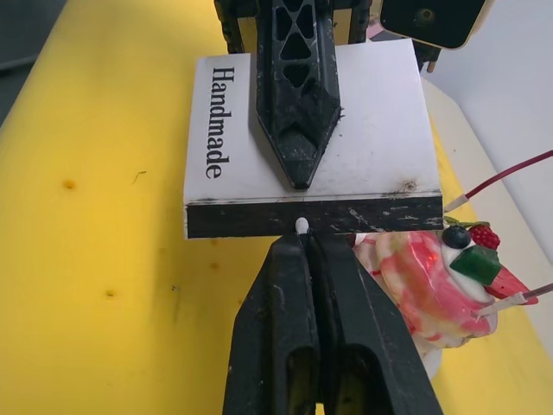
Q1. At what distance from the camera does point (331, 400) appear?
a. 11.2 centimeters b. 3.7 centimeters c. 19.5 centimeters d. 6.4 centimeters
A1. d

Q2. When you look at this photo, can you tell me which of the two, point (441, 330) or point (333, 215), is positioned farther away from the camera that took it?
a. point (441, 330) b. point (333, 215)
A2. a

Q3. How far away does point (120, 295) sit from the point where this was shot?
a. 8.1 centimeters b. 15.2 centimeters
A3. b

